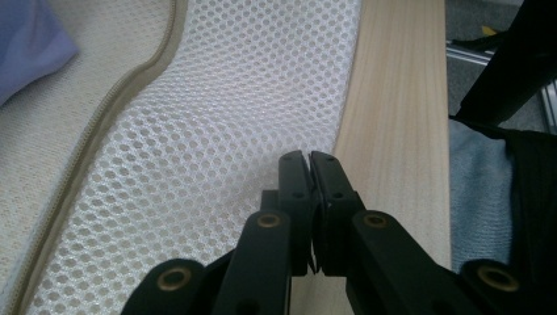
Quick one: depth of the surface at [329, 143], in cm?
13.3 cm.
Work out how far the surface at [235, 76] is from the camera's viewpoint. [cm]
15.1 cm.
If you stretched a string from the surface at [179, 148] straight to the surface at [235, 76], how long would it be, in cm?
5.3 cm.
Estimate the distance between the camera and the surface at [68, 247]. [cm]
9.8 cm.
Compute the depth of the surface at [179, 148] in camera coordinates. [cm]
12.2 cm.
